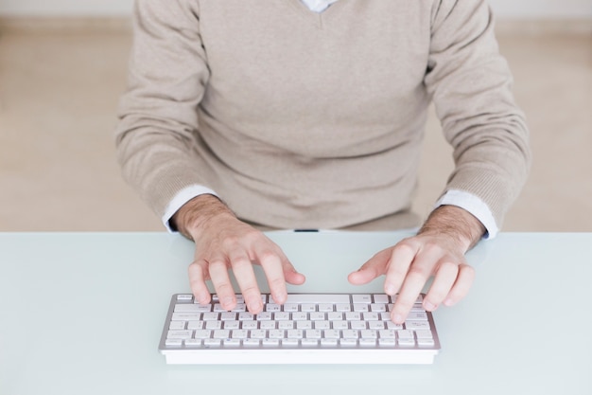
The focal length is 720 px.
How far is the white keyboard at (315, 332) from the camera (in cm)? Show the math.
Opposite edges: (161, 332), (437, 332)
Real size ≈ 28.8 cm
Apparent size = 437 - 161 = 276 px
Depth = focal length × real size / apparent size = 720 × 28.8 / 276 = 75.1 cm
